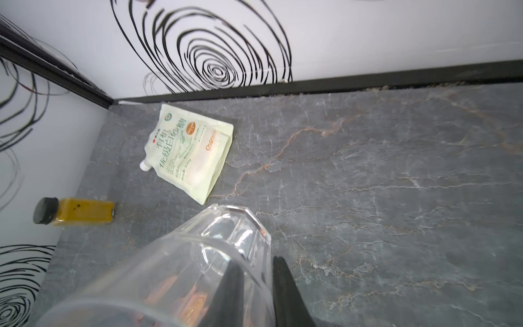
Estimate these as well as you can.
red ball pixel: Not in this picture
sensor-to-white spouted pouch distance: 33.8 centimetres
